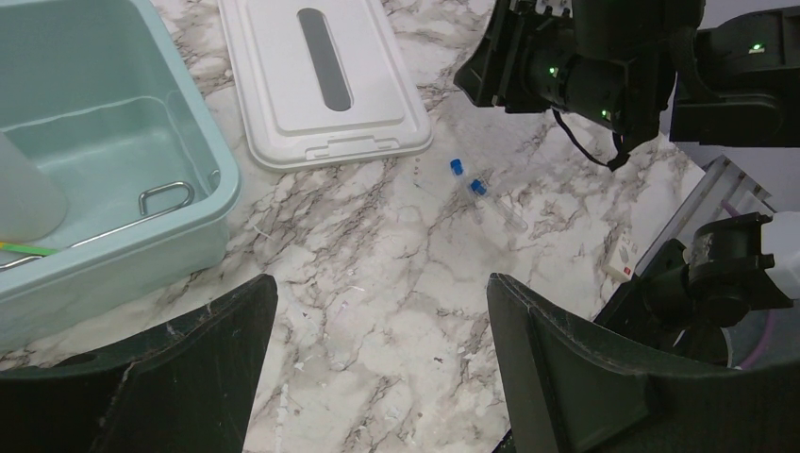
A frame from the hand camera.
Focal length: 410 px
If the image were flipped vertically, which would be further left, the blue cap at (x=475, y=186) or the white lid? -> the white lid
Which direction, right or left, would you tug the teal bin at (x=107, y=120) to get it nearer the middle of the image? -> right
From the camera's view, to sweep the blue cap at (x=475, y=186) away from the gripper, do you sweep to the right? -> yes
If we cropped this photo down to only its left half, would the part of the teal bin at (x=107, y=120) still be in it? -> yes
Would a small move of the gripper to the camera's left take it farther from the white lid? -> no
